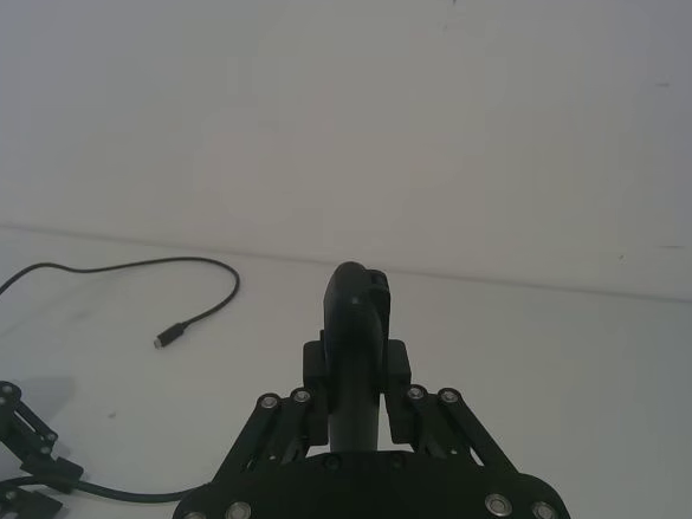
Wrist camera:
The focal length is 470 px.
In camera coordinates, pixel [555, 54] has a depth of 47 cm.
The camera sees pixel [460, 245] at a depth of 59 cm.
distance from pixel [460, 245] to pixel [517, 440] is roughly 28 cm
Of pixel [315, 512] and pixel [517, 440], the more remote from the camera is pixel [517, 440].
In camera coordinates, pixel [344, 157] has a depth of 55 cm.
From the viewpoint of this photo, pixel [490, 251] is 58 cm away.
